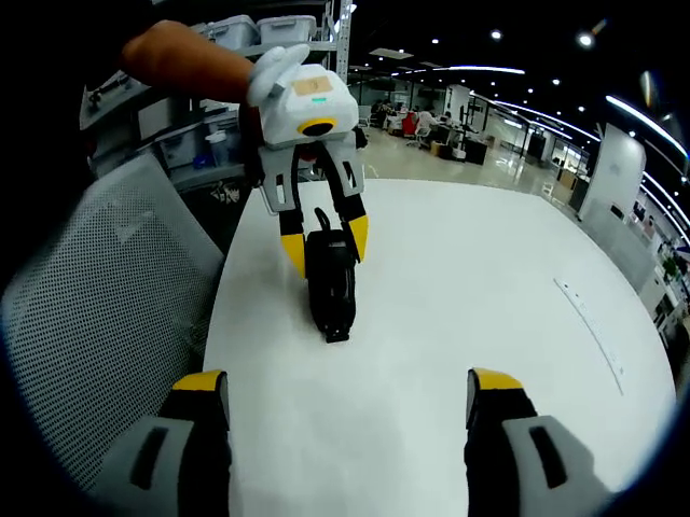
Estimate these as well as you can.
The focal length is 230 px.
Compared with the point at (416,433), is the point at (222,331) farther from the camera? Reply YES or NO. YES
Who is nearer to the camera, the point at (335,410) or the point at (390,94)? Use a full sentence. For the point at (335,410) versus the point at (390,94), closer to the camera is the point at (335,410).
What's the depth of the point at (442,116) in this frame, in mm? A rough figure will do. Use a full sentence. The image puts the point at (442,116) at a depth of 3998 mm.
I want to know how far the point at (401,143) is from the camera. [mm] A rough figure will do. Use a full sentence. Measured from the camera, the point at (401,143) is 4311 mm away.
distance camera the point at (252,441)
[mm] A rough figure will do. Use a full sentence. From where the picture was taken, the point at (252,441) is about 140 mm away.
